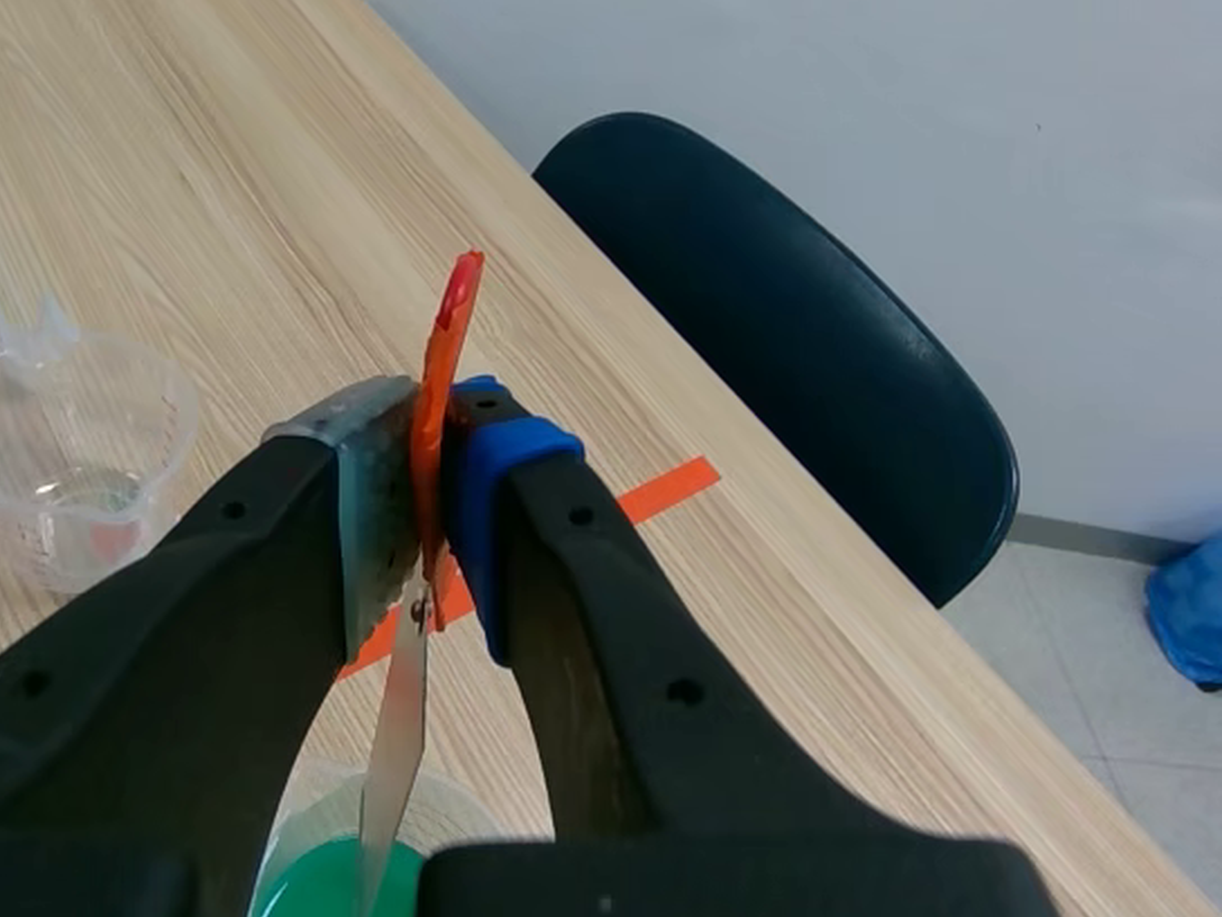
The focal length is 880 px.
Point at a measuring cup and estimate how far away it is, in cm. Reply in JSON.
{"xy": [66, 434], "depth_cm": 44.1}
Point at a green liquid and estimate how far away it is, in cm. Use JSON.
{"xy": [311, 900], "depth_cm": 32.6}
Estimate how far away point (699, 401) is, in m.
0.593
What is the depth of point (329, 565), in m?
0.100
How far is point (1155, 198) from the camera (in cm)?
107.9
